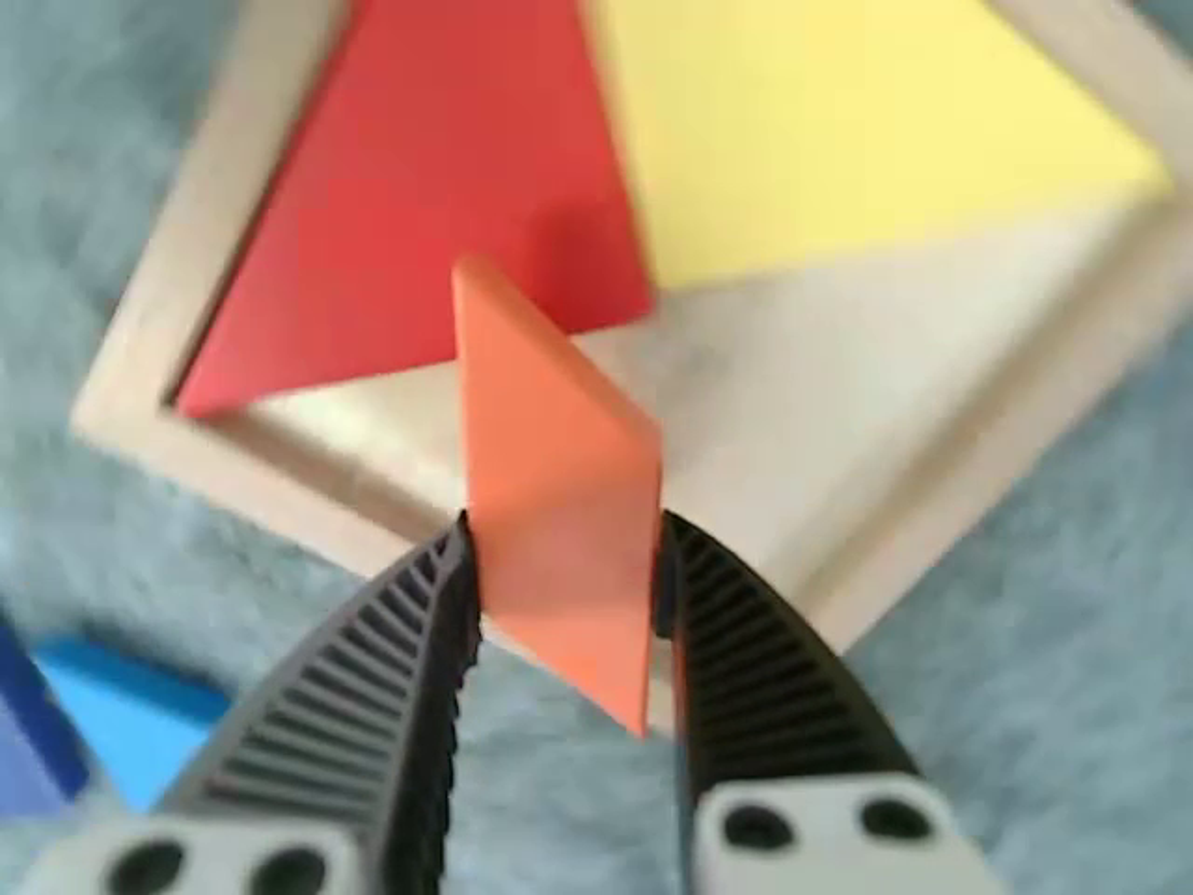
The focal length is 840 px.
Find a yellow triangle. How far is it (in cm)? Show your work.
Location: (839, 131)
Edge pixels: (621, 146), (1059, 68)
Apparent size = sqrt((1059 - 621)^2 + (146 - 68)^2) = 445 px
Actual size: about 5.5 cm
Distance = focal length * actual size / apparent size = 840 * 5.5 / 445 = 10.4 cm
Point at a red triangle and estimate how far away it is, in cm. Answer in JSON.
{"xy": [420, 206], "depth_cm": 10.8}
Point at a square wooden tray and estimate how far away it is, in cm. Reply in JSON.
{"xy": [224, 457], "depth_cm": 12.4}
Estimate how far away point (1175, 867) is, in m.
0.181
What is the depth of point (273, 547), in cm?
14.2
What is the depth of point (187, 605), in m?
0.147
